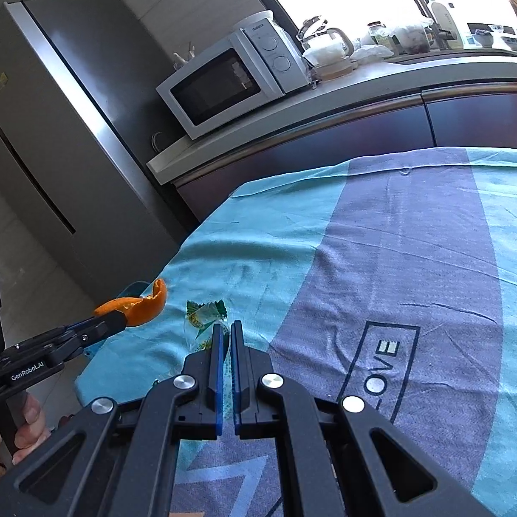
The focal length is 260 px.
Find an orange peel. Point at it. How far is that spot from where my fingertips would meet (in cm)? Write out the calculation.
Where the fingertips would meet: at (226, 339), depth ≈ 12.9 cm
Orange peel: at (138, 309), depth ≈ 19.7 cm
Forward = object depth - fingertip depth = 19.7 - 12.9 = 6.8 cm
Right of the fingertips ≈ -6.9 cm
Down from the fingertips ≈ -0.3 cm
Straight-line distance = sqrt(forward^2 + right^2 + down^2) = sqrt(6.8^2 + (-6.9)^2 + (-0.3)^2) = 9.7 cm
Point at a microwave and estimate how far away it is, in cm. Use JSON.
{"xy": [256, 64], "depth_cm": 55.1}
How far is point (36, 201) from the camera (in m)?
0.923
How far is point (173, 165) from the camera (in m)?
0.692
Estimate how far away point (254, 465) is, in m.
0.123
